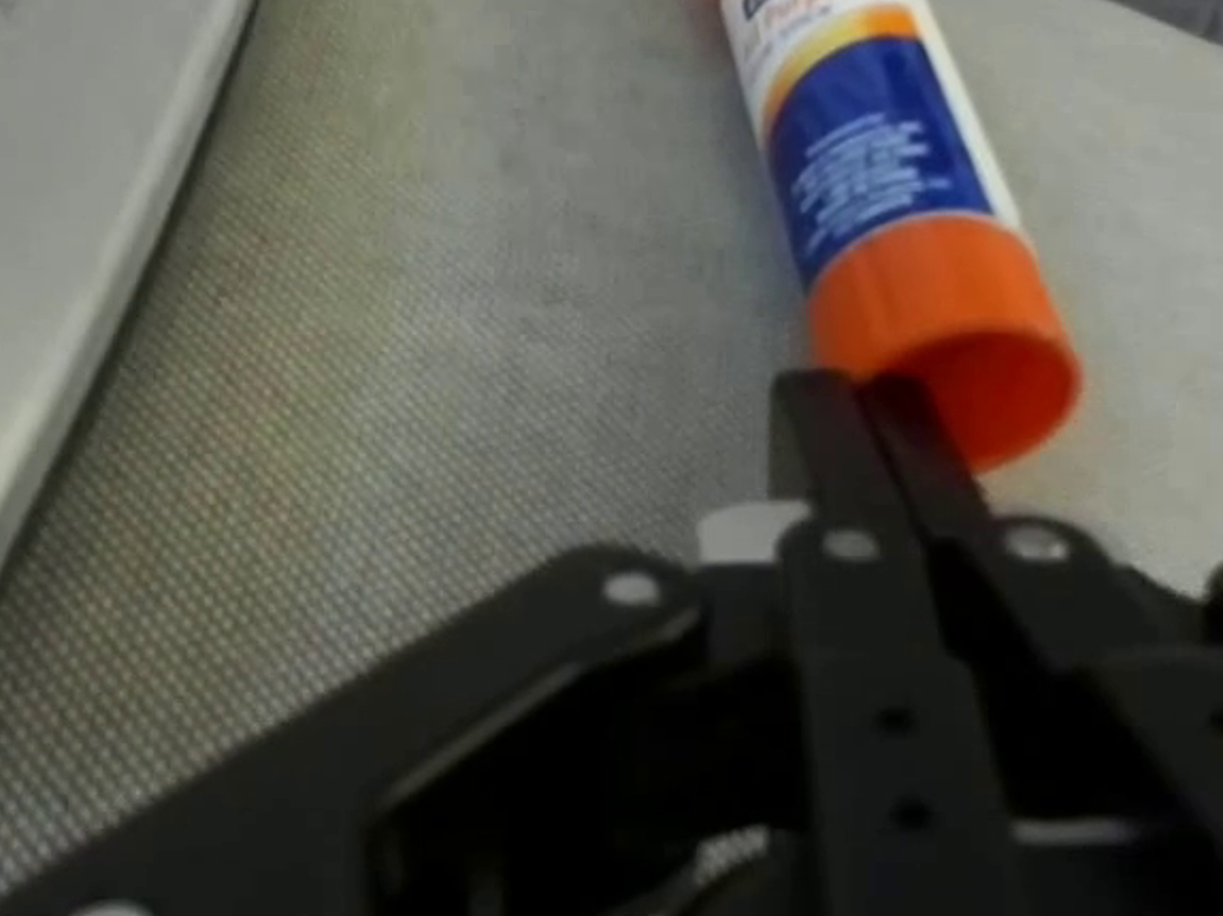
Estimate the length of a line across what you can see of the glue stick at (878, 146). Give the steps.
Real span ≈ 2.6 cm
Edge pixels: (773, 188), (973, 109)
Apparent span = sqrt((973 - 773)^2 + (188 - 109)^2) = 215 px
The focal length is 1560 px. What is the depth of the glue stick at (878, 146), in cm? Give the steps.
Distance = focal length * real span / apparent span = 1560 * 2.6 / 215 = 18.9 cm
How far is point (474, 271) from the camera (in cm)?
19.1
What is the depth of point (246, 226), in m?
0.184
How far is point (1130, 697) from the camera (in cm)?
9.9
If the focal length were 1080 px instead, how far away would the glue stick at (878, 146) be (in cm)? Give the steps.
Distance = focal length * real span / apparent span = 1080 * 2.6 / 215 = 13.1 cm
